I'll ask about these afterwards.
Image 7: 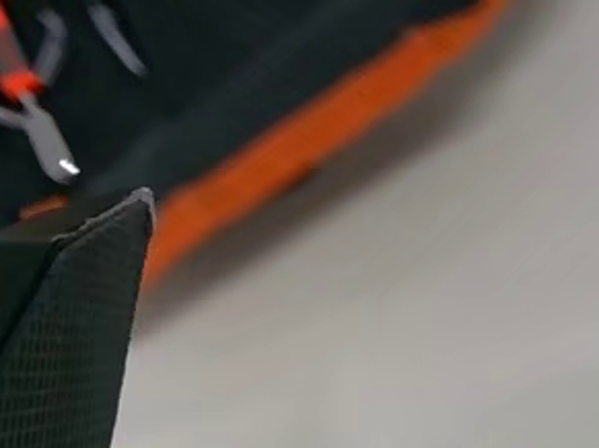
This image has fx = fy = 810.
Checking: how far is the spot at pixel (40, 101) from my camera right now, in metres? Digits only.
0.233
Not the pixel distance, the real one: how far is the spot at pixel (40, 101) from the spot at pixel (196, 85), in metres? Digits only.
0.049
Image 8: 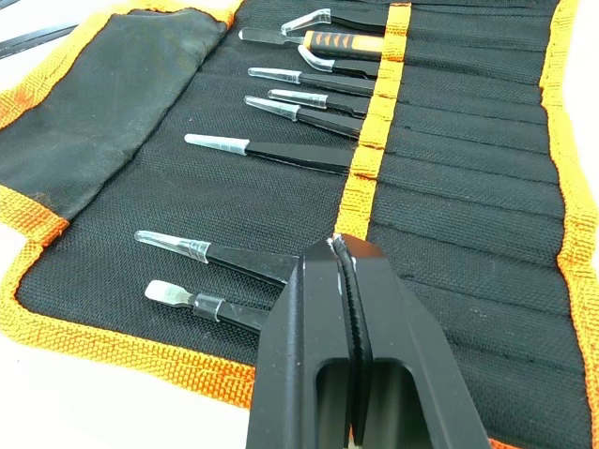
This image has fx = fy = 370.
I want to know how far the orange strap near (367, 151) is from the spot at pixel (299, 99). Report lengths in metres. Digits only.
0.042
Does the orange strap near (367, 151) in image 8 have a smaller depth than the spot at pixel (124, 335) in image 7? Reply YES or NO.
NO
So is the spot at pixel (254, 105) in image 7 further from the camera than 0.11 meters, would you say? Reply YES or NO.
YES
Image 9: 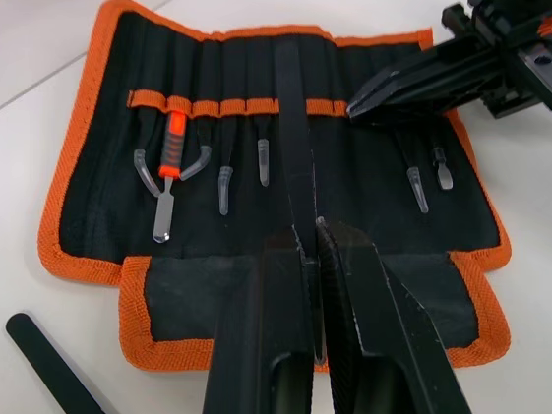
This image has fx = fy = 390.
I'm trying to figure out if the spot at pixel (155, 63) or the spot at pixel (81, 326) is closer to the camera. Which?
spot at pixel (81, 326)
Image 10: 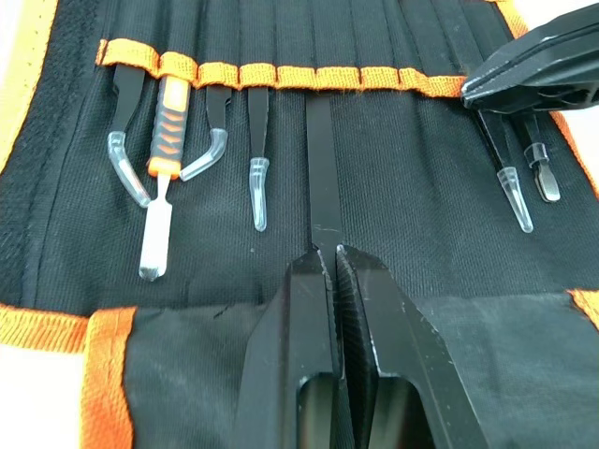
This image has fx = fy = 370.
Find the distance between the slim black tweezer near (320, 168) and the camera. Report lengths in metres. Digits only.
0.129
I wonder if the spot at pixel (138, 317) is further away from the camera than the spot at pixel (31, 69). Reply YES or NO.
NO
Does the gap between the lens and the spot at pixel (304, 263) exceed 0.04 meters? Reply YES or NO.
YES
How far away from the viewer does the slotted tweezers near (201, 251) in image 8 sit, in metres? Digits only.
0.115
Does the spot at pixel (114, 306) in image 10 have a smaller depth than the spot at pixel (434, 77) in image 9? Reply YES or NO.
YES
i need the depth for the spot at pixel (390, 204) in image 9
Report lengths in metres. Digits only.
0.193
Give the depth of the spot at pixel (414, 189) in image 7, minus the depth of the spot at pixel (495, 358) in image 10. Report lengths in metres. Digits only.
0.085
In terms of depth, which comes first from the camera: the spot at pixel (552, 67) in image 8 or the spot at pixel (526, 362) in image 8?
spot at pixel (526, 362) in image 8
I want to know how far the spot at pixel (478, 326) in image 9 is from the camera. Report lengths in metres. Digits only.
0.154
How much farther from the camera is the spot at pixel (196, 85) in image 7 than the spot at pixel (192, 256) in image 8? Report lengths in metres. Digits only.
0.102
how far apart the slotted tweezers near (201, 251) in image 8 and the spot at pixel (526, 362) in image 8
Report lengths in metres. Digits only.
0.096
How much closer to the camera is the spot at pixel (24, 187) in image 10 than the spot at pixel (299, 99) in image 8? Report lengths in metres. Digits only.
0.052
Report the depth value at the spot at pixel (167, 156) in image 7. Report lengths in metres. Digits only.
0.201
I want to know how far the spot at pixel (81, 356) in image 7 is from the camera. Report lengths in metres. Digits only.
0.081
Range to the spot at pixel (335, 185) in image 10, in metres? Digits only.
0.126
